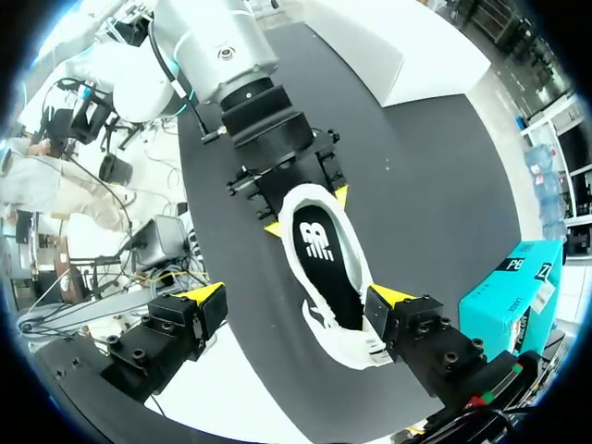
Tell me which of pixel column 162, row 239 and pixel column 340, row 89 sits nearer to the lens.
pixel column 340, row 89
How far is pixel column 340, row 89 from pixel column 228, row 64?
26.5 cm
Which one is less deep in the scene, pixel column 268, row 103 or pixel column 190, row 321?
pixel column 190, row 321
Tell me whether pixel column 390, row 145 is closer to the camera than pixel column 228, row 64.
no
